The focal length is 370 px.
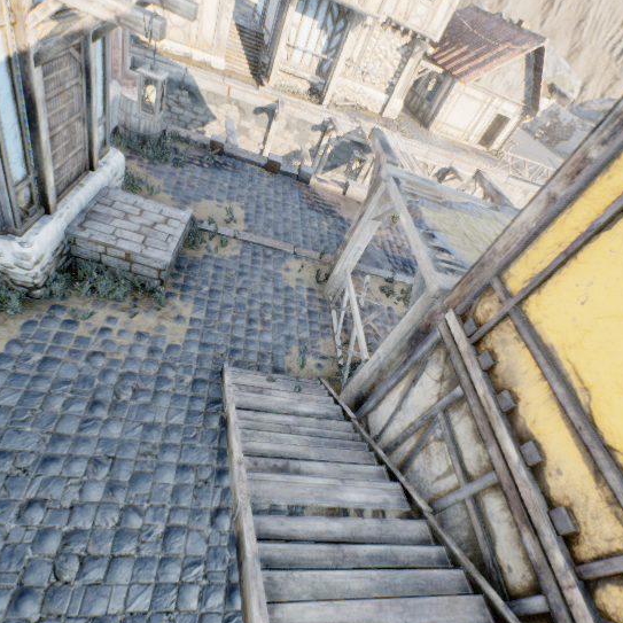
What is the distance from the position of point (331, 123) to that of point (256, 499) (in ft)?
54.9

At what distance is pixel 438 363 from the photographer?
12.6 feet

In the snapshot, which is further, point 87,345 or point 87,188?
point 87,188

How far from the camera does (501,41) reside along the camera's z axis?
20179 millimetres

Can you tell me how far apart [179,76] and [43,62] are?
1189cm

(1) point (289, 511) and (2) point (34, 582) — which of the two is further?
(1) point (289, 511)

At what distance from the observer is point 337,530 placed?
2.93 metres

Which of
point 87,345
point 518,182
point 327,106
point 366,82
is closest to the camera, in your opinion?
point 87,345

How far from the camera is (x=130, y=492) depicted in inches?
172

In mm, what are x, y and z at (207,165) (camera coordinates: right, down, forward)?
(-2862, -3998, 9961)

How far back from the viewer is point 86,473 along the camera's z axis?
4.33 metres

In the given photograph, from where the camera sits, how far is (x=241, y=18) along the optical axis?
57.2ft

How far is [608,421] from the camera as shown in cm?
230

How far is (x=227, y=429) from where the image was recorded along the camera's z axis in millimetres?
4064

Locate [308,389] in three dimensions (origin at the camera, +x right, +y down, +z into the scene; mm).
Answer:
(-56, 1234, 5855)

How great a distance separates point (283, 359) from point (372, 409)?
2121 mm

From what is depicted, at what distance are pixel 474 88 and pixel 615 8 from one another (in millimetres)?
56229

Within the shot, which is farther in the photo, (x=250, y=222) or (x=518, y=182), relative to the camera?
(x=518, y=182)

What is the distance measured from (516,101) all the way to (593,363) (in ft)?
83.5

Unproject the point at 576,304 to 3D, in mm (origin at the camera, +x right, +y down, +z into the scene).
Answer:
(1883, -51, 2624)

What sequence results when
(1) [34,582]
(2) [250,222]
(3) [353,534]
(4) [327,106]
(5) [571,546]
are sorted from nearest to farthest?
(5) [571,546] → (3) [353,534] → (1) [34,582] → (2) [250,222] → (4) [327,106]

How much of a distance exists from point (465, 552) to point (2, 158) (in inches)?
245

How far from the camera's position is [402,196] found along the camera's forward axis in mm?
5633
